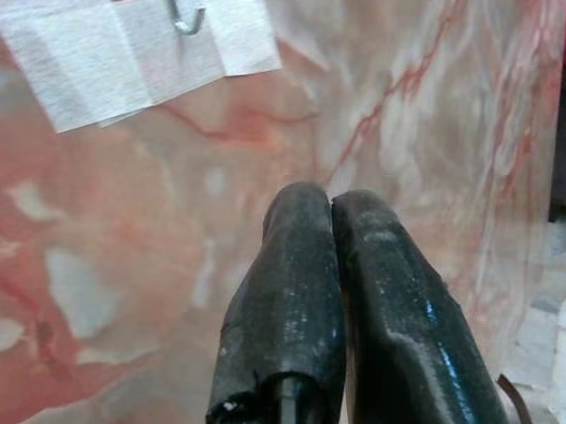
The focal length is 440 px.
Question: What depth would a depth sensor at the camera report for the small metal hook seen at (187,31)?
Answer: 16.0cm

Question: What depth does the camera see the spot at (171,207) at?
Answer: 16.8cm

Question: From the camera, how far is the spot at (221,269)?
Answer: 19.3cm

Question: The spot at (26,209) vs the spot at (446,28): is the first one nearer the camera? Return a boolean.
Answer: True

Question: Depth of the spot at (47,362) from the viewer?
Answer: 14.4cm

